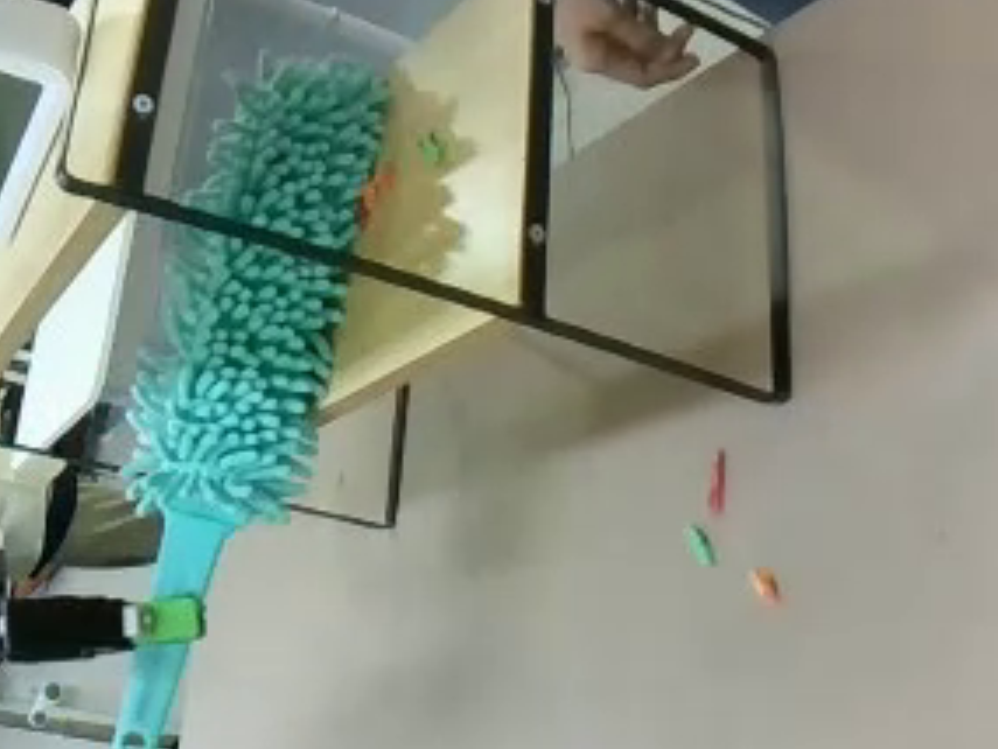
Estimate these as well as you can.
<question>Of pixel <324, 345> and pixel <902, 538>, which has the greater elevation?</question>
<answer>Pixel <324, 345>.</answer>
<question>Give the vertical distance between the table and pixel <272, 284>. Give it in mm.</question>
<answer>201 mm.</answer>
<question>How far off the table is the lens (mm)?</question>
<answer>430 mm.</answer>
